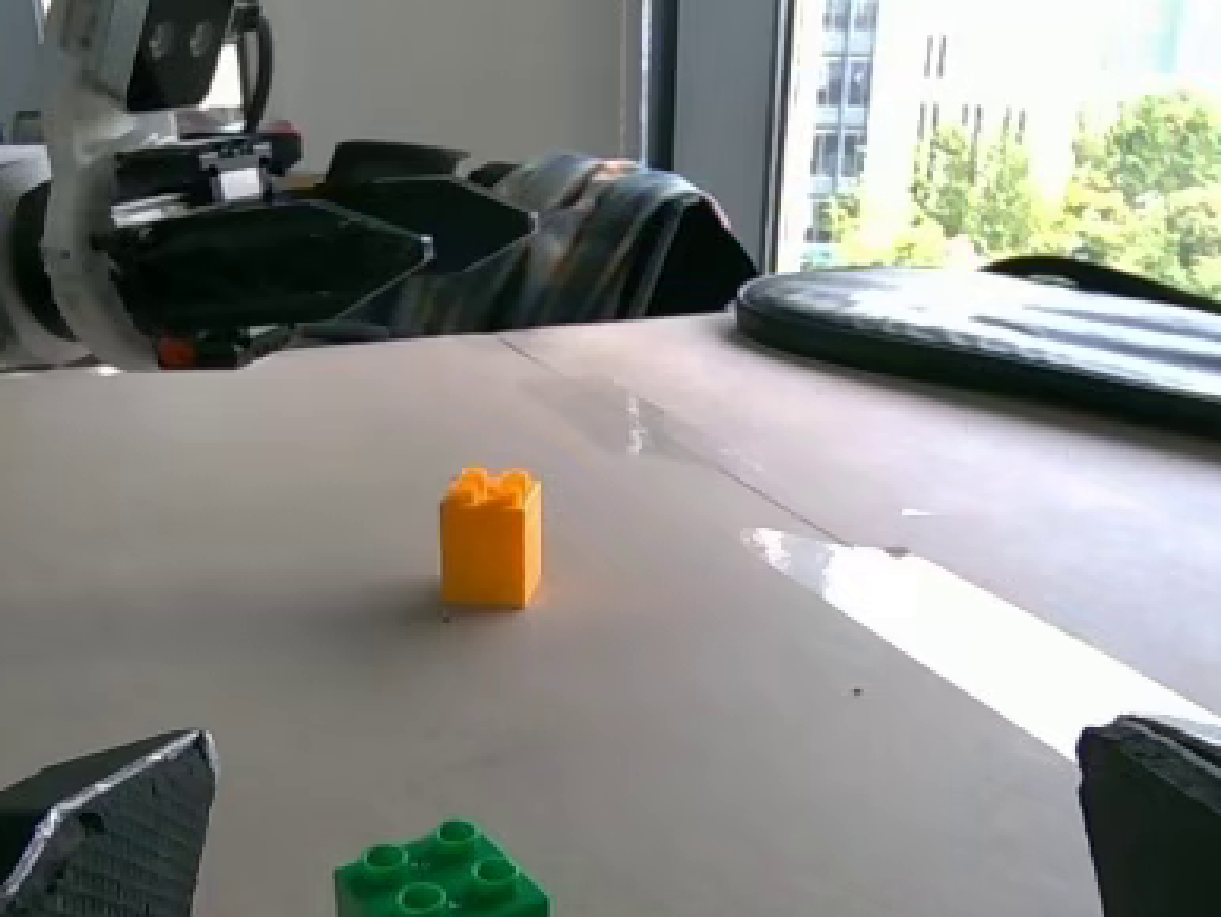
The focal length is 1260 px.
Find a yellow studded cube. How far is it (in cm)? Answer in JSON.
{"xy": [488, 516], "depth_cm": 41.5}
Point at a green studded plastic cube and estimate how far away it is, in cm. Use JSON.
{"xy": [441, 912], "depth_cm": 22.1}
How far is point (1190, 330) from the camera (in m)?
0.722
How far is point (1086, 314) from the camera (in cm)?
76.4
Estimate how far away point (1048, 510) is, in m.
0.501
